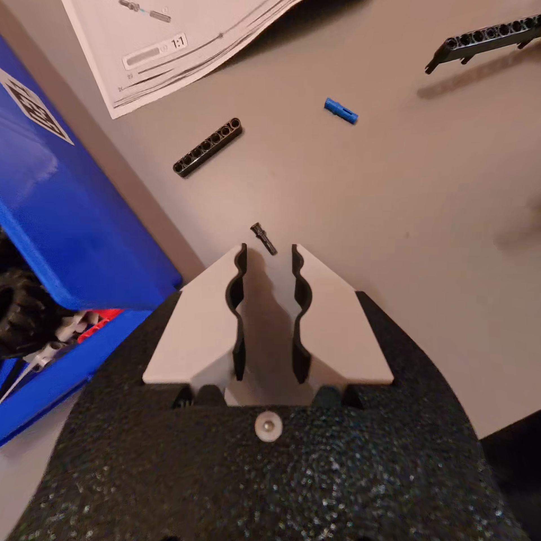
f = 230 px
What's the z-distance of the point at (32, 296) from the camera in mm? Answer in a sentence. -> As far as I can tell, the point at (32, 296) is 133 mm from the camera.
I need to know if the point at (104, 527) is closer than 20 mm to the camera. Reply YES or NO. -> NO
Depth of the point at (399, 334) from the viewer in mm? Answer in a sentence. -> The point at (399, 334) has a depth from the camera of 76 mm.
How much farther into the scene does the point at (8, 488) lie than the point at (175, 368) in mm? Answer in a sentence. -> The additional distance from the camera to the point at (8, 488), beyond the point at (175, 368), is 117 mm.
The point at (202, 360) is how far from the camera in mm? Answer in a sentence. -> From the lens, the point at (202, 360) is about 68 mm away.
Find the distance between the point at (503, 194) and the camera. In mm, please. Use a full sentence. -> The distance between the camera and the point at (503, 194) comes out to 152 mm.
